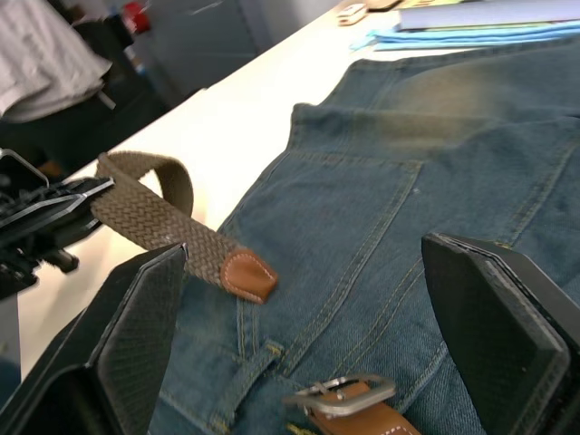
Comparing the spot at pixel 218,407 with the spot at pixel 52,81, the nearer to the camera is the spot at pixel 218,407.
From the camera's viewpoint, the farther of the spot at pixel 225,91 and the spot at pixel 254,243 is the spot at pixel 225,91.
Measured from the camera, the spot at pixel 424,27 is 50.6 cm away.
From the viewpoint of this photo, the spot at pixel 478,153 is 28.1 cm away.
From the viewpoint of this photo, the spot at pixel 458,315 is 7.9 cm away.
